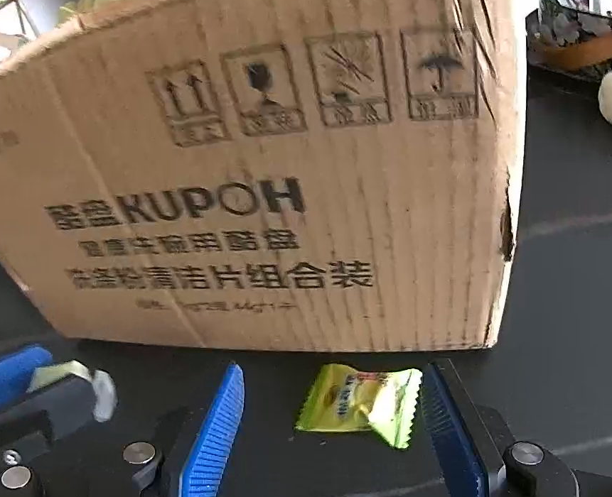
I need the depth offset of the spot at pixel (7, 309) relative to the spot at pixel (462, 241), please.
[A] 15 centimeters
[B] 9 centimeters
[A]
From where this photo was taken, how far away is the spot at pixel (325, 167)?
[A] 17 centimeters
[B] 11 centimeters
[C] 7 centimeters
[B]
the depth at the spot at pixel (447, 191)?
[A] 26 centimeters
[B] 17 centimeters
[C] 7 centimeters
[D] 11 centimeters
[D]
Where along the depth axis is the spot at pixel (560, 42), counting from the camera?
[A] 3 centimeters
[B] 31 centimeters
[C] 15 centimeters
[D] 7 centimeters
[B]
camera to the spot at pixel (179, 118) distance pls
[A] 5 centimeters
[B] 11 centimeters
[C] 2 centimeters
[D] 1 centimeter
[B]
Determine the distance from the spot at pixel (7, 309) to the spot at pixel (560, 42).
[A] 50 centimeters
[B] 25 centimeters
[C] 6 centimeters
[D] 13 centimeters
[A]
